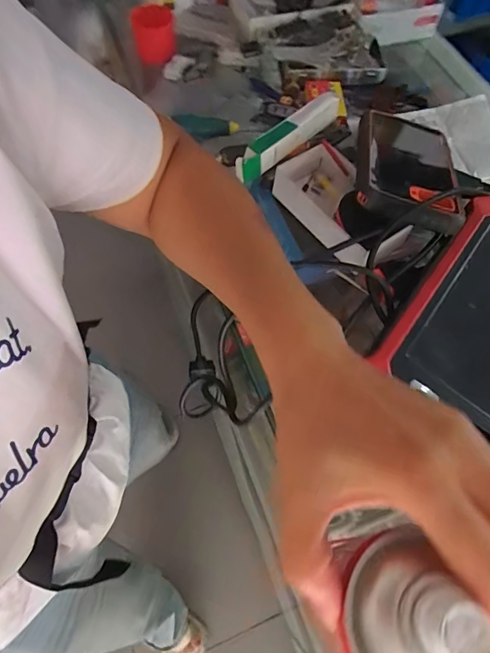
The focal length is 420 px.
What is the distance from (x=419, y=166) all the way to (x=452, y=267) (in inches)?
11.65

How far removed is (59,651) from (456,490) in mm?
524

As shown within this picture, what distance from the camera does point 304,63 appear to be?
63.4cm

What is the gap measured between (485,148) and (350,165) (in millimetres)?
225

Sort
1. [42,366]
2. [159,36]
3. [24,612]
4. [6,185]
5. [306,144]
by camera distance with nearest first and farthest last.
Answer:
[6,185]
[42,366]
[24,612]
[306,144]
[159,36]

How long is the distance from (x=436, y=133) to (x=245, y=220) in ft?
1.61

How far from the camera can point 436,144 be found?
24.84 inches

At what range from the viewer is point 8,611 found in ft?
1.16

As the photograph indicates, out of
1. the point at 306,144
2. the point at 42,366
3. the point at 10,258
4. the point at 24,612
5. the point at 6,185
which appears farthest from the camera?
the point at 306,144

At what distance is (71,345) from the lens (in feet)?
0.84

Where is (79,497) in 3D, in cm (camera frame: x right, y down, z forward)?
(-15.1, 15.7, 38.6)

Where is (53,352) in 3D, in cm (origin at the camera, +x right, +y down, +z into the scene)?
(-10.8, 1.5, 23.8)

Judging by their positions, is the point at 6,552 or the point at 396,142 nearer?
the point at 6,552

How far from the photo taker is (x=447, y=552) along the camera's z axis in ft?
0.46

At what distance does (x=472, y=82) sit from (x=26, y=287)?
850 millimetres

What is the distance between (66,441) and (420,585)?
0.21 m

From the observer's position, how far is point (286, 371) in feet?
0.66

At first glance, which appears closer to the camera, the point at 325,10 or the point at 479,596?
the point at 479,596

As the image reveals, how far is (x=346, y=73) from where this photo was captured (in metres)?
0.65

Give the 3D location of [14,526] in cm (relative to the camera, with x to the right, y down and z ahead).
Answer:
(-13.4, 11.7, 24.6)

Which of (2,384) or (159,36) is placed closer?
(2,384)

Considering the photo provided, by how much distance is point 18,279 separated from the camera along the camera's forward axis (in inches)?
8.53

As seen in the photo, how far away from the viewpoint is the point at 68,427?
25.6cm
